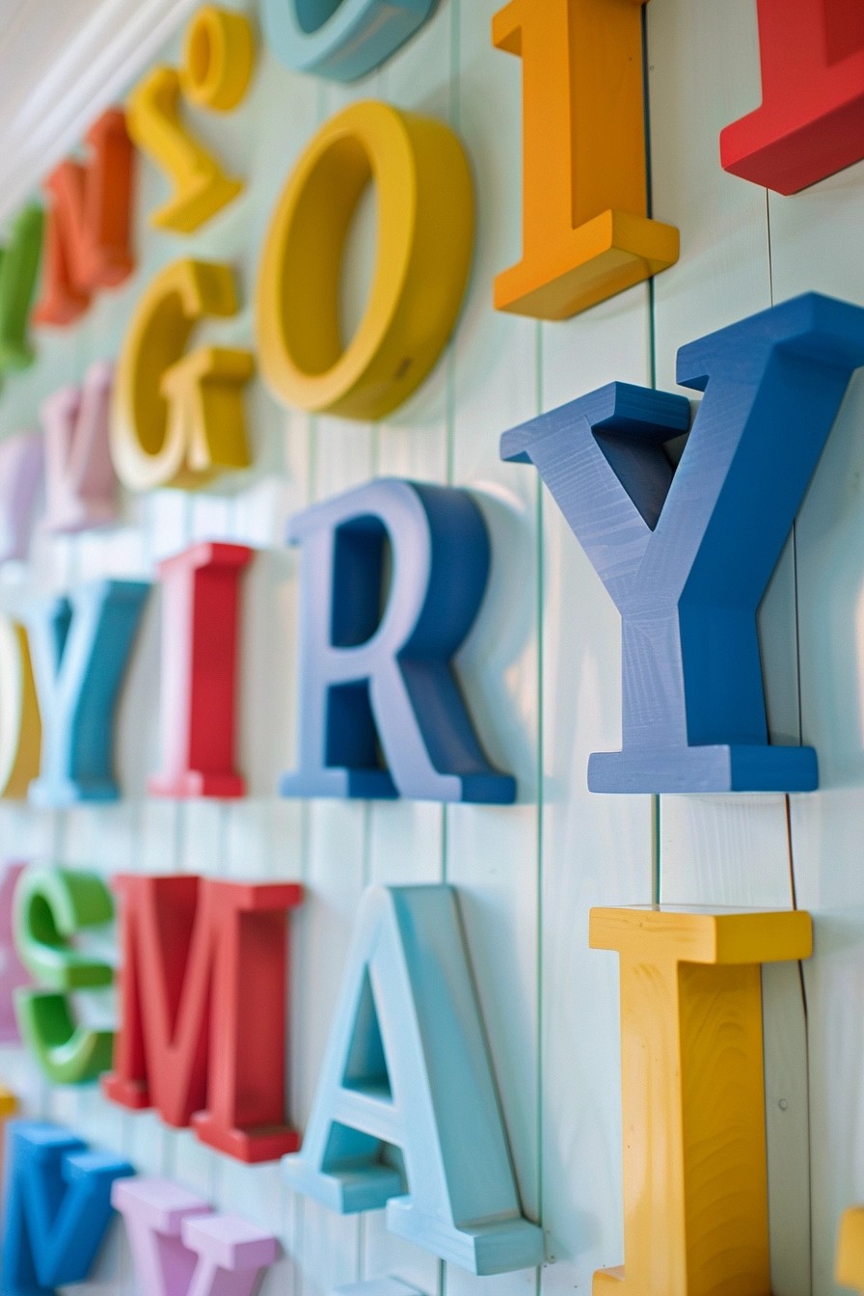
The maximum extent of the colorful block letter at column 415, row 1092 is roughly 20.3 cm.
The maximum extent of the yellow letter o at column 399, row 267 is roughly 18.0 cm.
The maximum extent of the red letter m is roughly 18.3 cm.
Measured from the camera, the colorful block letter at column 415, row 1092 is 104.5 cm away.
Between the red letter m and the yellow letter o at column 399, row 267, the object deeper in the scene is the red letter m.
